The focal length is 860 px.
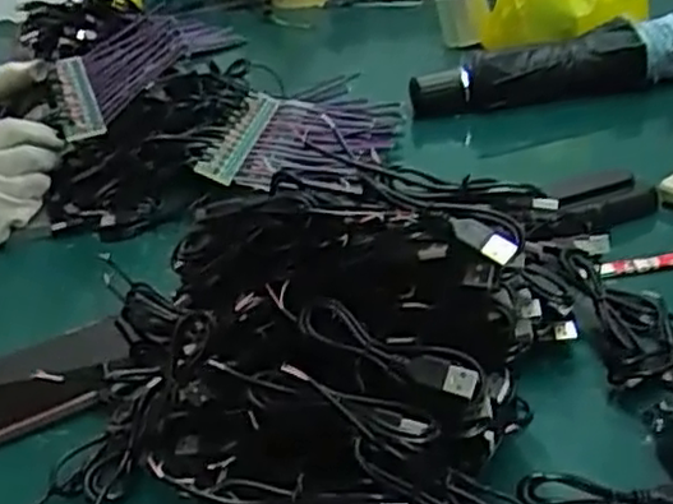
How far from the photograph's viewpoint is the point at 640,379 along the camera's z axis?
45.0 centimetres

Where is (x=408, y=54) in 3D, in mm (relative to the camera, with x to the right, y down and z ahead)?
(105, -290, 1254)

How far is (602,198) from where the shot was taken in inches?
23.94

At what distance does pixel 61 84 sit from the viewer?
0.77 meters

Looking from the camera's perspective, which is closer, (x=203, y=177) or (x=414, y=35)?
(x=203, y=177)

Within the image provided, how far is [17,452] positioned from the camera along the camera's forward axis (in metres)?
0.46

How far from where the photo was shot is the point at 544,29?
33.22 inches

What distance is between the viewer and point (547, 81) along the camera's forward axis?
811mm

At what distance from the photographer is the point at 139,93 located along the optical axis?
2.436 feet

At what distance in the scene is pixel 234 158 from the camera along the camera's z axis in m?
0.73

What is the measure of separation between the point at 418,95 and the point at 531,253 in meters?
0.36

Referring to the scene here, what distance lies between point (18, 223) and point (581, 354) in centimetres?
44.8

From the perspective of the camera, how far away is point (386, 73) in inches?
50.03

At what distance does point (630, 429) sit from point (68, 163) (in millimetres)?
501

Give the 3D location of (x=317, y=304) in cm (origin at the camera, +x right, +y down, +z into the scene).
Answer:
(-0.9, 2.4, 40.0)

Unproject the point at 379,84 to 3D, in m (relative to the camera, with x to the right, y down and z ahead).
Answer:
(0.065, -0.250, 1.281)

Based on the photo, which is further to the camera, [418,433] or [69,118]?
[69,118]

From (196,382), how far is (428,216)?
0.14m

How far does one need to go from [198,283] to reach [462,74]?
0.45m

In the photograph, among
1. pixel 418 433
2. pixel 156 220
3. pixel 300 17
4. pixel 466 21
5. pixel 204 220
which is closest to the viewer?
pixel 418 433

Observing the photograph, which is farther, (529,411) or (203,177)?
(203,177)

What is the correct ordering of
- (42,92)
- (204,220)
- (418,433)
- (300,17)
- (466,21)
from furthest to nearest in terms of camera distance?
(300,17)
(466,21)
(42,92)
(204,220)
(418,433)

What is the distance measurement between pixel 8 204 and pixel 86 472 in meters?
0.31
